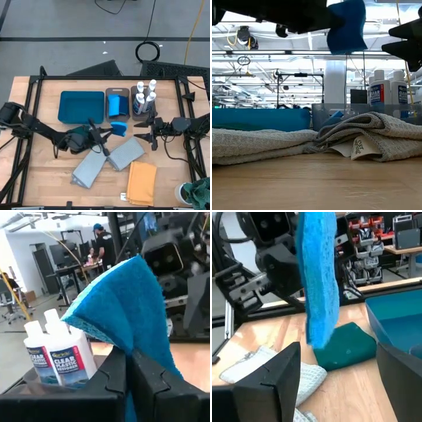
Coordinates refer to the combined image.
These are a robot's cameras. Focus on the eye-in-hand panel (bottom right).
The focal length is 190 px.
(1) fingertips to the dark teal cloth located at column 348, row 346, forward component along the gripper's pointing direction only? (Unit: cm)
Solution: 25.9
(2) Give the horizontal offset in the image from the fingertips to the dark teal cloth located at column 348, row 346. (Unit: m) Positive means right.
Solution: 0.041
